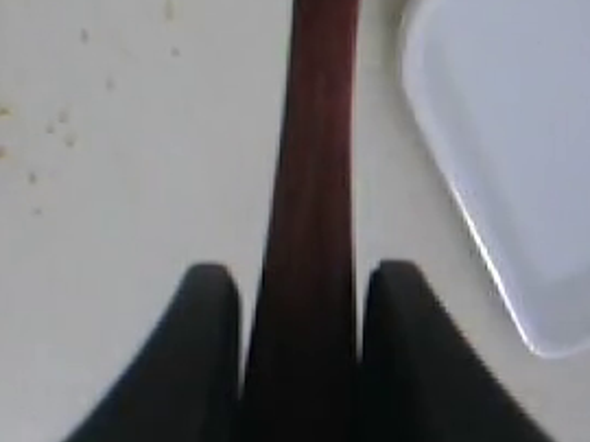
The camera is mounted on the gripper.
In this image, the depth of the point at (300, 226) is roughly 4 in.
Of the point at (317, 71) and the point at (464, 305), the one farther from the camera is the point at (464, 305).
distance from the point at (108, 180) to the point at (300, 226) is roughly 6 in
